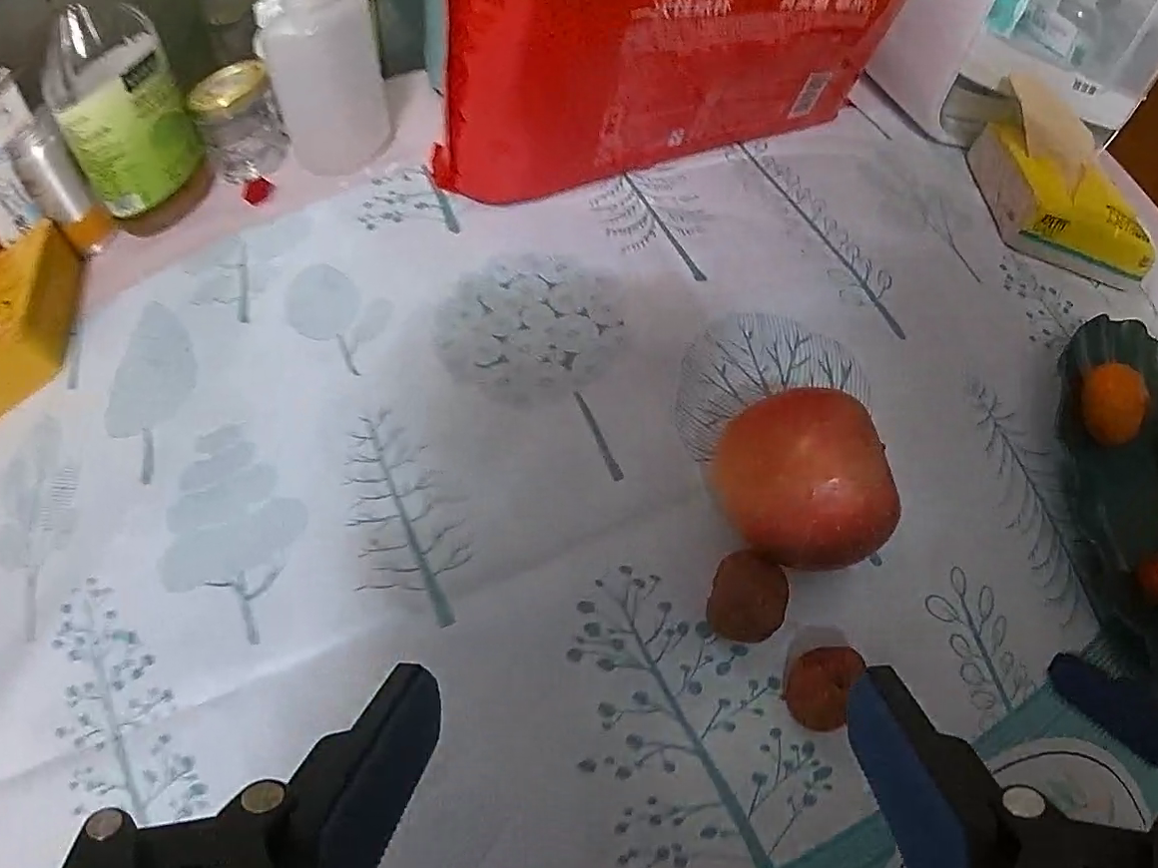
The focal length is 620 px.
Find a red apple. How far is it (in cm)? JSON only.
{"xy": [803, 482], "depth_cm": 18.4}
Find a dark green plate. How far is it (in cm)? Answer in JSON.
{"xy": [1125, 514], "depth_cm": 26.1}
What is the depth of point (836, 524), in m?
0.187
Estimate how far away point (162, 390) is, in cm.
22.9
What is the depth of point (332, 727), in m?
0.192
